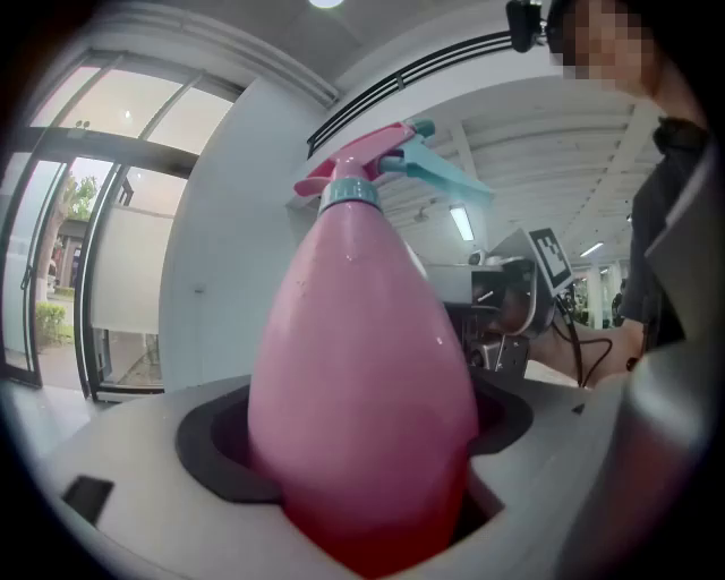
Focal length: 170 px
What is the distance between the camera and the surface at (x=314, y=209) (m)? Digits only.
1.71
